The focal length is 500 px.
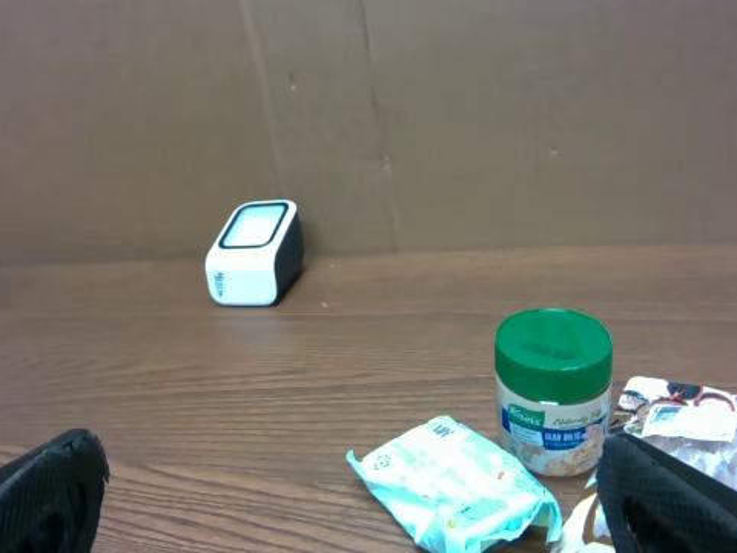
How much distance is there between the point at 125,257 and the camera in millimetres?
805

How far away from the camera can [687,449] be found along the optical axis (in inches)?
10.89

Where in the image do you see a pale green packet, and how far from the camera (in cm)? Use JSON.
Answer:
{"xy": [455, 484], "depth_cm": 28.0}

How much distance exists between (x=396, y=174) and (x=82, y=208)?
0.521m

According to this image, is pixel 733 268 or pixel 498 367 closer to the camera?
pixel 498 367

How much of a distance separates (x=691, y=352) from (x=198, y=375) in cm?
42.0

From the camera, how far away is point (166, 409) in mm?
423

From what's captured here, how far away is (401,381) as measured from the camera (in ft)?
1.349

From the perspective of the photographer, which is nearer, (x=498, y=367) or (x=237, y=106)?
(x=498, y=367)

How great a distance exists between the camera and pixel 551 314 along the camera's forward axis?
0.312m

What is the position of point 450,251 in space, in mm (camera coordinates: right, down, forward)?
(103, -32, 631)

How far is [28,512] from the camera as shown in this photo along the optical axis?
0.071 meters

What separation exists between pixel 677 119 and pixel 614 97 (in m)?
0.066

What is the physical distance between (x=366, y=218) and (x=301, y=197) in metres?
0.092

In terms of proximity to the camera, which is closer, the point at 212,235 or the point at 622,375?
the point at 622,375

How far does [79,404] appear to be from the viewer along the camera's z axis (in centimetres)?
45.0

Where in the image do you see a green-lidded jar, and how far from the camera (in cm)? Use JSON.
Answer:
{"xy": [553, 389], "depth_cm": 27.5}

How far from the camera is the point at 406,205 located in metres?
0.628

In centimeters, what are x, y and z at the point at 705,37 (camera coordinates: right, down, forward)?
(31.9, -22.6, 47.0)
